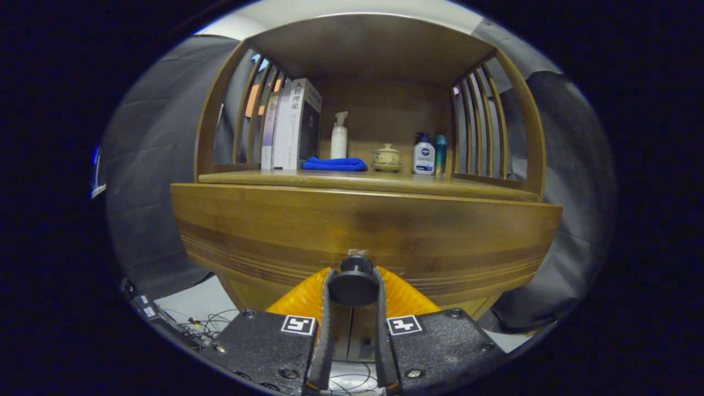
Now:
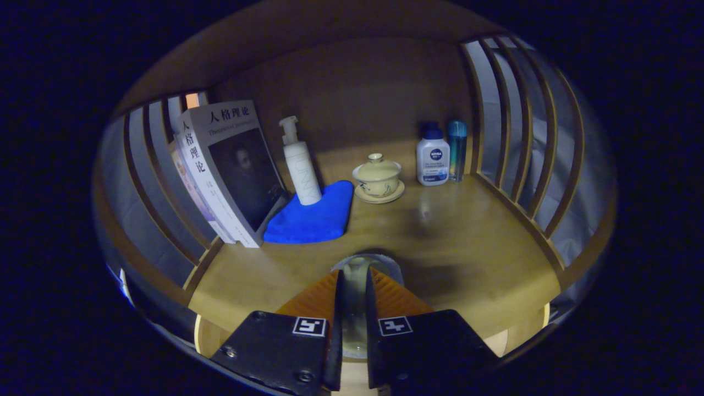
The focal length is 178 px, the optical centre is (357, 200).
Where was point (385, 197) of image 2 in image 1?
[390, 165]
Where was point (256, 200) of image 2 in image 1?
[305, 146]
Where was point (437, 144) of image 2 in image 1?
[427, 145]
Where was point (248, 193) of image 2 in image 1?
[304, 140]
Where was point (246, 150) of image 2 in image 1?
[313, 118]
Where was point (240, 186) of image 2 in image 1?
[303, 131]
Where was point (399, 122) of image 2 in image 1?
[405, 132]
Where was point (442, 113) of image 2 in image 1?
[432, 131]
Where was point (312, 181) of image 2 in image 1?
[344, 150]
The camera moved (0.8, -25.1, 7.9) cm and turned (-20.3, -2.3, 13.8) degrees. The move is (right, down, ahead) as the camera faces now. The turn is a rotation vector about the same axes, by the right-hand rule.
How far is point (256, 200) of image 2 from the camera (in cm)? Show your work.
In image 1: (305, 146)
Lens distortion: too large to triangulate
Depth ≈ 26.3 cm
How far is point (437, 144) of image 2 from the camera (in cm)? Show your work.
In image 1: (427, 145)
Lens distortion: too large to triangulate
Depth ≈ 26.3 cm
